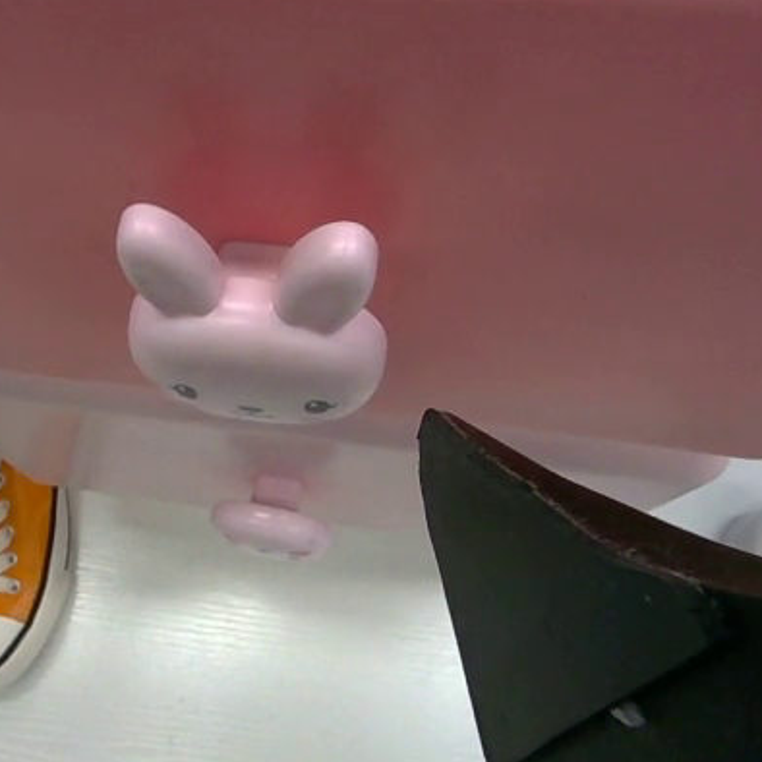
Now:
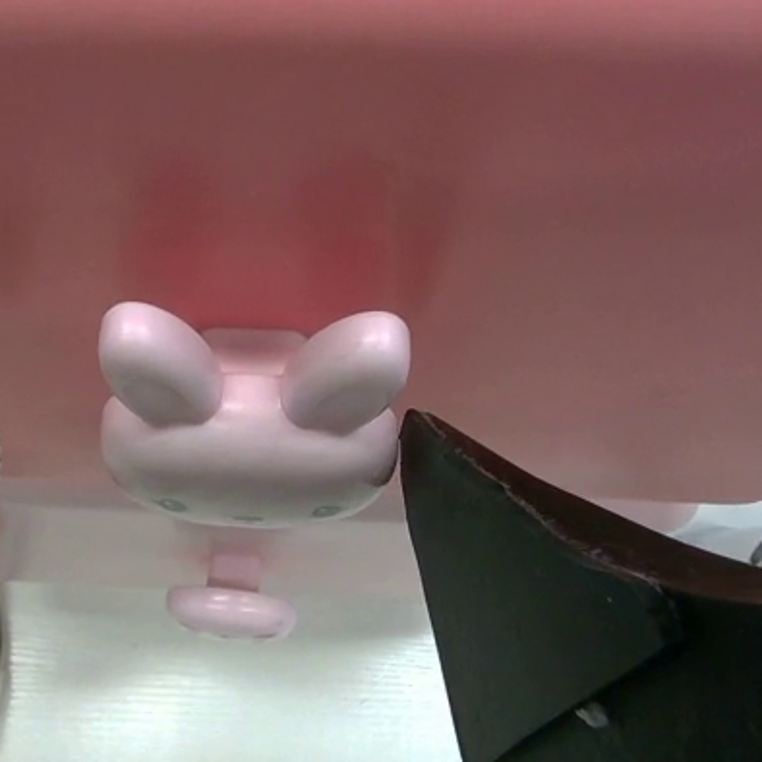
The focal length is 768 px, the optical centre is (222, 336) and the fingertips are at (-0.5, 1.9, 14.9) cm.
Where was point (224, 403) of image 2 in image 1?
[224, 300]
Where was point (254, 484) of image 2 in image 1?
[251, 374]
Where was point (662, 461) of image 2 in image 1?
[678, 413]
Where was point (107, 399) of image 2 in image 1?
[134, 296]
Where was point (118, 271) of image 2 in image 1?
[153, 187]
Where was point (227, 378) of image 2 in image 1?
[229, 278]
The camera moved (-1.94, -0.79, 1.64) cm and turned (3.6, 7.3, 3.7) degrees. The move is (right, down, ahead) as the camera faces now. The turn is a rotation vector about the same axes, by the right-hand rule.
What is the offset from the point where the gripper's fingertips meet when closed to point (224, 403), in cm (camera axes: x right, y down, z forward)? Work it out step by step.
In image 1: (224, 300)
Lens distortion: small
Without the rotation = (224, 300) rotated by (-3.6, -7.3, -3.7) degrees = (125, 351)
Disparity in x = 125 - 224 = -99 px
Pixels from centre = 125 - 222 = -97 px
Depth = (focal length * move right - pixels from centre * move ahead) / disparity = (768 * (-1.94) - (-97) * 1.64) / (-99) = (-1489.92 - (-159.08)) / (-99) = -1330.84 / (-99) = 13.4 cm
Right of the camera = (x - centre x) * depth / focal length = (224 - 222) * 13.4 / 768 = 0.0 cm
Down from the camera = (y - centre y) * depth / focal length = (403 - 336) * 13.4 / 768 = 1.2 cm
Offset = (right, down, depth) - fingertips = (0.0, 1.2, 13.4) - (-0.5, 1.9, 14.9) = (0.5, -0.7, -1.5) cm
Between the fingers? maybe
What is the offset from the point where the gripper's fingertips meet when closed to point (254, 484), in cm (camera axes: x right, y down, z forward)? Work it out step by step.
In image 1: (251, 374)
Lens distortion: small
Without the rotation = (251, 374) rotated by (-3.6, -7.3, -3.7) degrees = (157, 424)
Disparity in x = 157 - 254 = -97 px
Pixels from centre = 157 - 222 = -65 px
Depth = (focal length * move right - pixels from centre * move ahead) / disparity = (768 * (-1.94) - (-65) * 1.64) / (-97) = (-1489.92 - (-106.6)) / (-97) = -1383.32 / (-97) = 14.3 cm
Right of the camera = (x - centre x) * depth / focal length = (254 - 222) * 14.3 / 768 = 0.6 cm
Down from the camera = (y - centre y) * depth / focal length = (484 - 336) * 14.3 / 768 = 2.8 cm
Offset = (right, down, depth) - fingertips = (0.6, 2.8, 14.3) - (-0.5, 1.9, 14.9) = (1.1, 0.9, -0.6) cm
Between the fingers? yes
